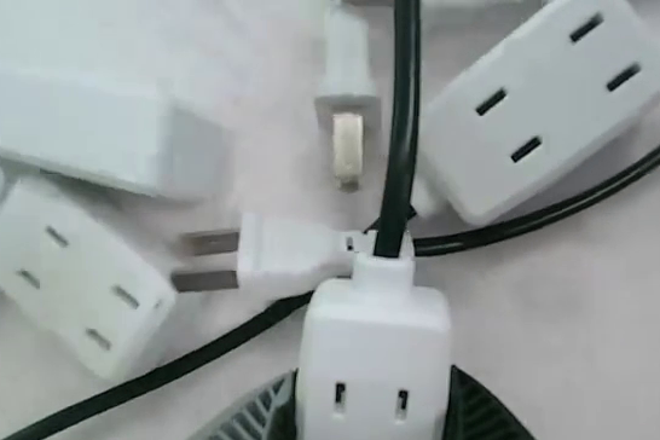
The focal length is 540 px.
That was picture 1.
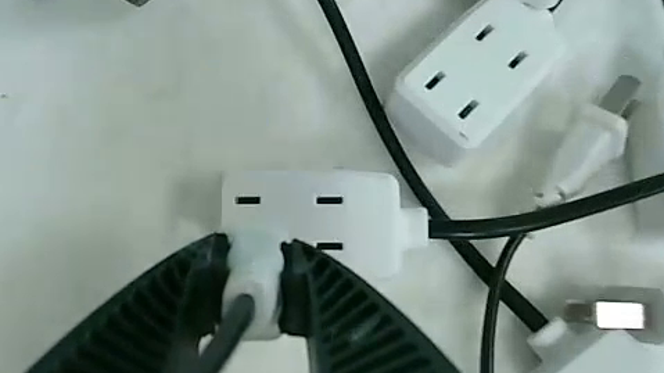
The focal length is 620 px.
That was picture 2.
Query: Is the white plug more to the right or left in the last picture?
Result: right
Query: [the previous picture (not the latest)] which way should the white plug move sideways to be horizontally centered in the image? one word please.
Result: left
